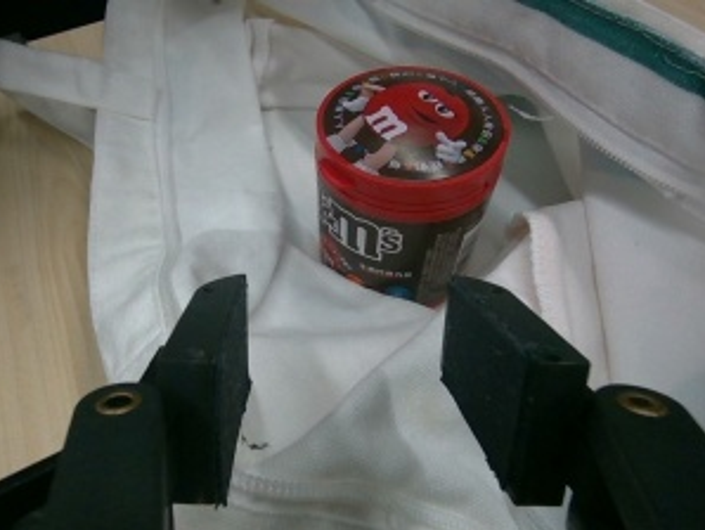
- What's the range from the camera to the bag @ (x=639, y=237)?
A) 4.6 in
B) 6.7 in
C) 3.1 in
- B) 6.7 in
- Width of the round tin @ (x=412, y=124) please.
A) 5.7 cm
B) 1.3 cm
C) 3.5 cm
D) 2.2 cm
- A) 5.7 cm
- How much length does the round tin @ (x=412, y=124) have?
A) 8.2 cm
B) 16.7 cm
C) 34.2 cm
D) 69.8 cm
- A) 8.2 cm
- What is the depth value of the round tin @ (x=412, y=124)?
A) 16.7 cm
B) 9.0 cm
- A) 16.7 cm
